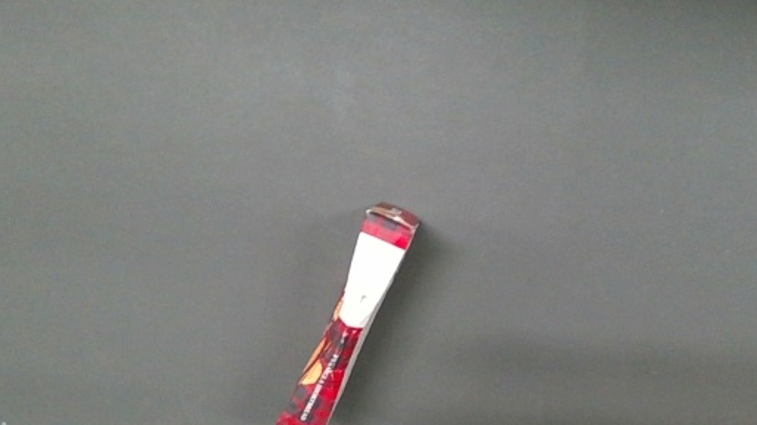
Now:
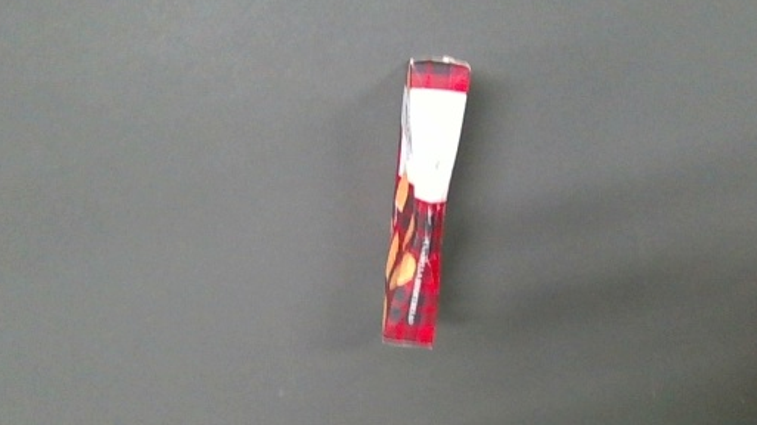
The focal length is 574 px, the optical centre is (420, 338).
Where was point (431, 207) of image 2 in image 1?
[347, 330]
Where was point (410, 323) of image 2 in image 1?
[302, 420]
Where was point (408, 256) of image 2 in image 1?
[318, 362]
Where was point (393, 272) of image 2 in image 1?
[307, 370]
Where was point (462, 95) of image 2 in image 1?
[401, 250]
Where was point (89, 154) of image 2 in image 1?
[91, 184]
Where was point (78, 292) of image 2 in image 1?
[34, 292]
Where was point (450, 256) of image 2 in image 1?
[367, 372]
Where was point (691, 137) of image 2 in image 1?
[597, 341]
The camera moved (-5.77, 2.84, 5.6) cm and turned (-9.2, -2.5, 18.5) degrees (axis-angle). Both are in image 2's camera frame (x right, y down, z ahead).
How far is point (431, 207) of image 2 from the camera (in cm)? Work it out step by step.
Same point in image 1: (347, 330)
Lens distortion: small
With the camera's turn undone = (347, 330) rotated by (9.2, 2.5, -18.5) degrees = (358, 259)
Shift in x = 358 − 431 = -73 px
Pixels from centre = 358 − 420 = -62 px
Depth = (focal length × move right − pixels from centre × move ahead) / shift = (574 × (-5.77) − (-62) × 5.6) / (-73) = (-3311.98 − (-347.2)) / (-73) = -2964.78 / (-73) = 40.6 cm
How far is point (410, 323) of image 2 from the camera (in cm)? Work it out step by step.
Same point in image 1: (302, 420)
Lens distortion: small
With the camera's turn undone = (302, 420) rotated by (9.2, 2.5, -18.5) degrees = (346, 357)
Shift in x = 346 − 410 = -64 px
Pixels from centre = 346 − 420 = -74 px
Depth = (focal length × move right − pixels from centre × move ahead) / shift = (574 × (-5.77) − (-74) × 5.6) / (-64) = (-3311.98 − (-414.4)) / (-64) = -2897.58 / (-64) = 45.3 cm
